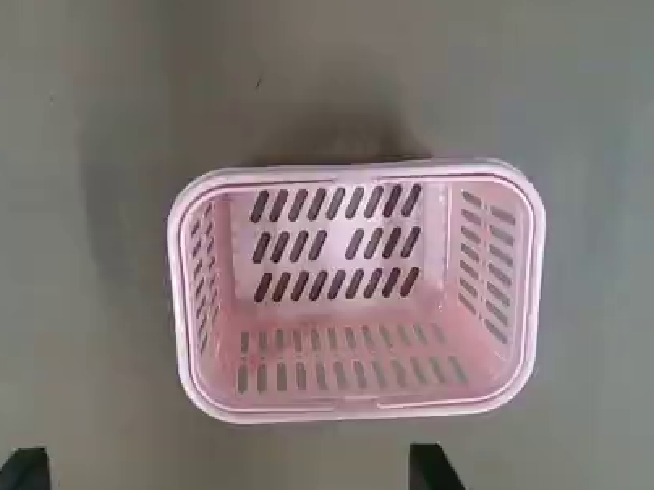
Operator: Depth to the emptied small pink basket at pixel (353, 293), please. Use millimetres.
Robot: 630 millimetres
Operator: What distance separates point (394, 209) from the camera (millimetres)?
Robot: 609 millimetres
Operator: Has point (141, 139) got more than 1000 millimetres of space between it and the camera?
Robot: No
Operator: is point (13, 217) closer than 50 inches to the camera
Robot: Yes
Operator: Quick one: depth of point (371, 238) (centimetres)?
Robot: 61.6 centimetres
